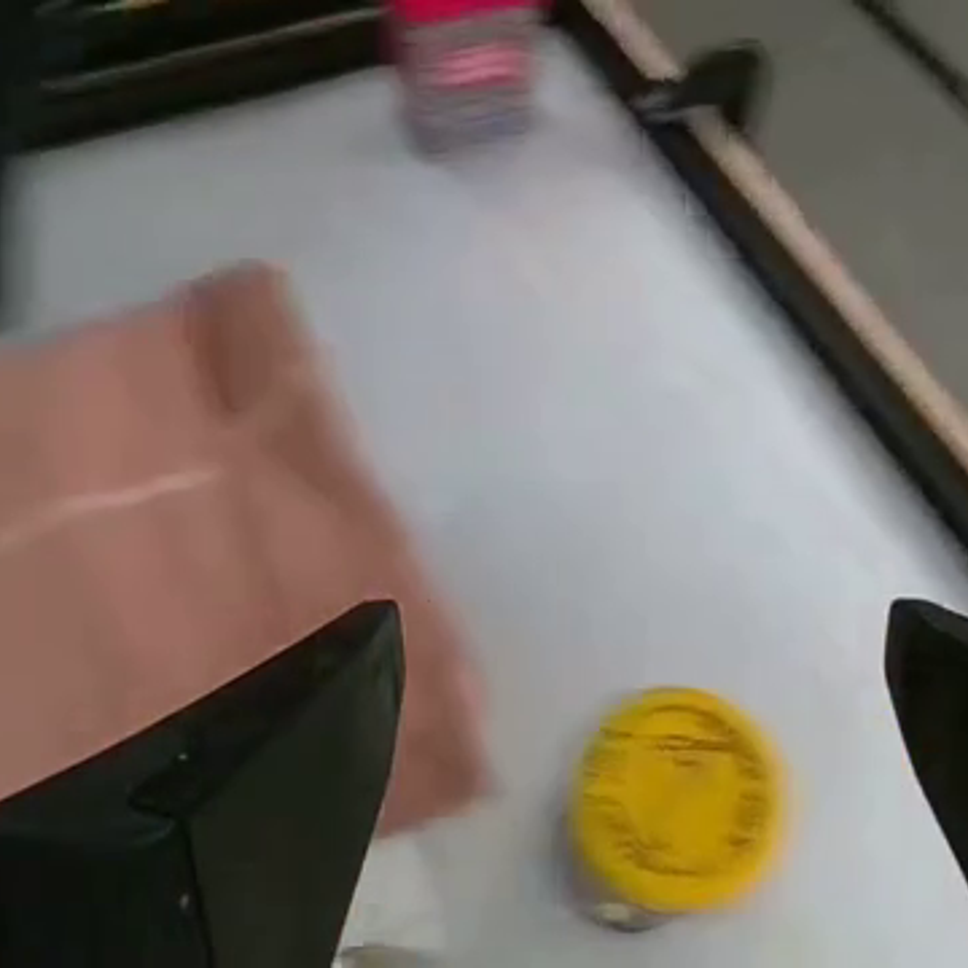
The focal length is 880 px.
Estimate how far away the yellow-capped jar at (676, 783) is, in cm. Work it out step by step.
Real size ≈ 4.8 cm
Edge pixels: (676, 689), (676, 915)
Apparent size = 915 - 689 = 226 px
Distance = focal length * real size / apparent size = 880 * 4.8 / 226 = 18.7 cm
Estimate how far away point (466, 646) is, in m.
0.31
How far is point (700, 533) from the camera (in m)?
0.35
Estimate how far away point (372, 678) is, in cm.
9.3
